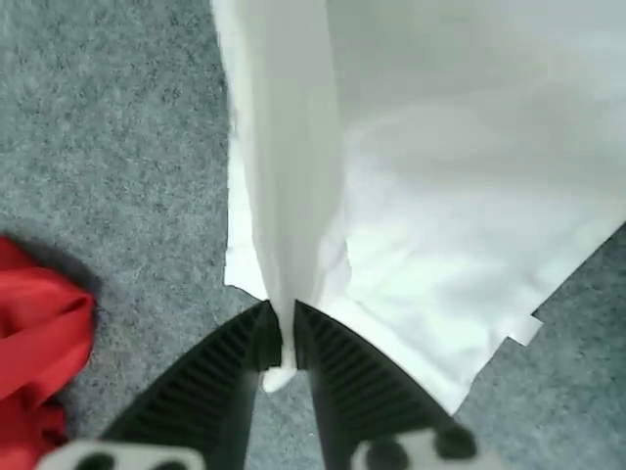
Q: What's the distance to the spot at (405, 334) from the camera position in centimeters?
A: 22.0 cm.
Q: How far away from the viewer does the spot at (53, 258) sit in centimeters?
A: 25.1 cm.
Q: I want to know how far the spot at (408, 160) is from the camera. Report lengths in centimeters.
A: 20.2 cm.
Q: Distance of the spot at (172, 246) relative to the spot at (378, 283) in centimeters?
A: 10.9 cm.
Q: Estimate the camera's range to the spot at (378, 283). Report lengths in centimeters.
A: 21.8 cm.
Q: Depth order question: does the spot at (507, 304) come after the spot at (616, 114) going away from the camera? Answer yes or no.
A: Yes.
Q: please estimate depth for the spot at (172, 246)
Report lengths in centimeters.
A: 23.5 cm.
